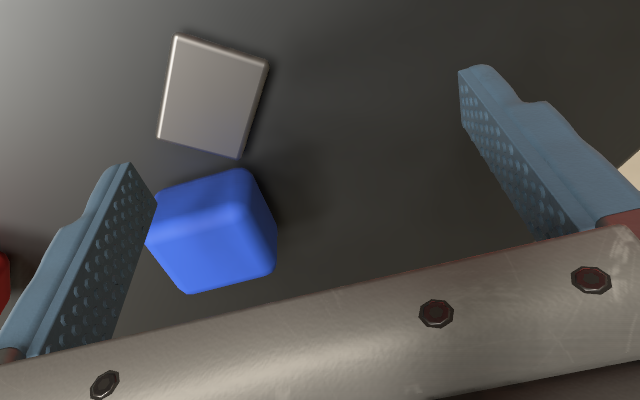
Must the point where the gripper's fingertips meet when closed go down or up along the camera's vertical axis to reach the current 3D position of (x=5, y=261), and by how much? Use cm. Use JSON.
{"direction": "down", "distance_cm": 5.4}

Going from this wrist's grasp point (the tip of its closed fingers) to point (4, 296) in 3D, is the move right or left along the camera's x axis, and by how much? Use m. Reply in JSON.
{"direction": "left", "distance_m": 0.175}

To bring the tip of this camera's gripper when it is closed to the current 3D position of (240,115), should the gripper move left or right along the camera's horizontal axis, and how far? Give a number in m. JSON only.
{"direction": "left", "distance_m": 0.028}

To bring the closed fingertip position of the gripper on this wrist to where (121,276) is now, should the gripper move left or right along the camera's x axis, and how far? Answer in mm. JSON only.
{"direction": "left", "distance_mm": 50}

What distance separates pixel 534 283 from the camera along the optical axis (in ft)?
0.202

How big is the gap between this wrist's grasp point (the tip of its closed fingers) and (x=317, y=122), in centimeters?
6.9

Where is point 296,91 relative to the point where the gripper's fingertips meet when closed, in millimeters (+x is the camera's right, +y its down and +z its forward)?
(-3, -31, 56)

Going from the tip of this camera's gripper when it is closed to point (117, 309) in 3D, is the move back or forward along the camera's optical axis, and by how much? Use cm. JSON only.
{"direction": "back", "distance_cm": 2.8}

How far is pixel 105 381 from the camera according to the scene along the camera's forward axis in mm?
68

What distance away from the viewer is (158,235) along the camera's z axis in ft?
0.679

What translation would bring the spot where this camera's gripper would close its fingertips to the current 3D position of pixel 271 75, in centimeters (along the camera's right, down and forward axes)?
(-1.4, -3.6, 5.0)

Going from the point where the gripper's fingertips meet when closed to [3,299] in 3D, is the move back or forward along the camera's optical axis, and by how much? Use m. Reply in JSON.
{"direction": "forward", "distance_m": 0.108}

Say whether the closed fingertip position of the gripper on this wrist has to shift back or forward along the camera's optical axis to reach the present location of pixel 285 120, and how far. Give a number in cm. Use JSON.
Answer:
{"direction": "forward", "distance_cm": 6.5}

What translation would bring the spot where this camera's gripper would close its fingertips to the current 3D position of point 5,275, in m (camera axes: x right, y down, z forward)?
(-0.169, 0.062, 0.101)

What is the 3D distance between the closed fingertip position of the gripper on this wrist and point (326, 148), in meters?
0.077

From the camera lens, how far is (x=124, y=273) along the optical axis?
0.132 meters

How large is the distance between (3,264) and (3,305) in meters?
0.031

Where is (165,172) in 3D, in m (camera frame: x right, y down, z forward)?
(-0.080, -0.014, 0.232)
